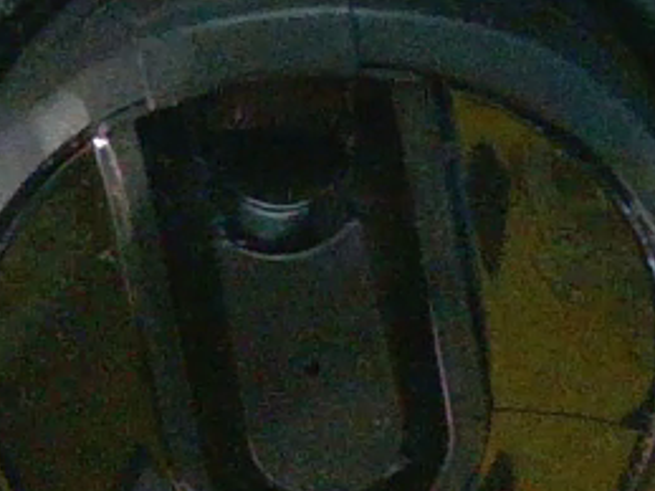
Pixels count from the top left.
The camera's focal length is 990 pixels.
sensor-to-black-lidded cup at pixel [322, 277] distance: 82 millimeters
camera depth of the surface at [433, 79]: 74 millimeters
the surface at [466, 79] depth (from camera): 74 millimeters
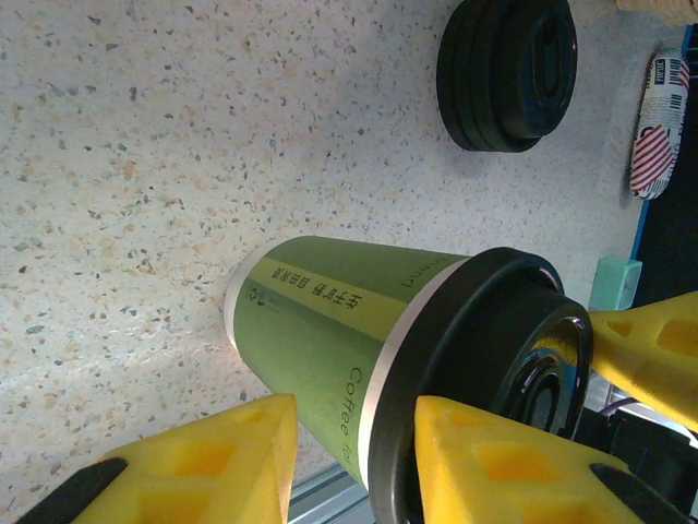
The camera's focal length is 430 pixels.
sensor-to-green paper cup at pixel [327, 318] distance: 121 millimeters
camera depth of the surface at [297, 258]: 155 millimeters
the surface at [572, 417] depth (from camera): 131 millimeters
